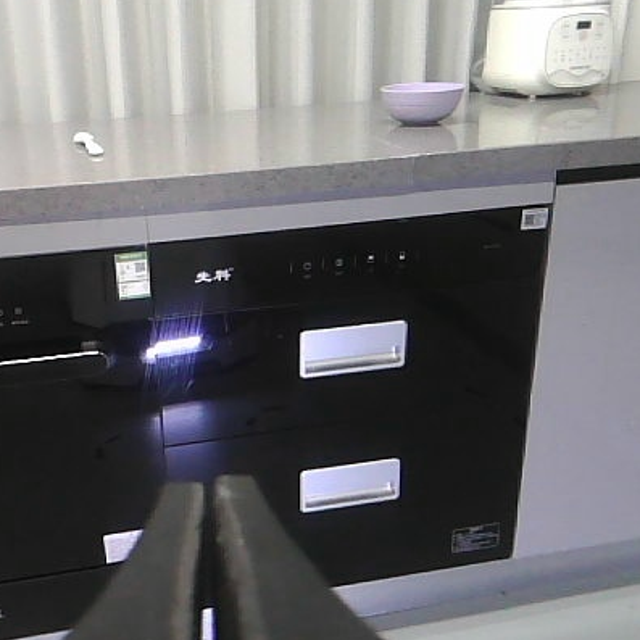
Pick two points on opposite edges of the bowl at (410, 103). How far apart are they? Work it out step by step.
Actual span ~ 11.4 cm
Endpoints: (384, 103), (458, 103)
Apparent span = 458 - 384 = 74 px
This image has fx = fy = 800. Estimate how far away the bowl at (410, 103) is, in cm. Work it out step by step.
Depth = focal length * actual span / apparent span = 800 * 11.4 / 74 = 123.2 cm
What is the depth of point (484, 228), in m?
1.138
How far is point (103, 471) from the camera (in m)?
1.163
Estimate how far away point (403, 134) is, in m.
1.233
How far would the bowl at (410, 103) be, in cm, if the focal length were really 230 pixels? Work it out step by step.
Depth = focal length * actual span / apparent span = 230 * 11.4 / 74 = 35.4 cm
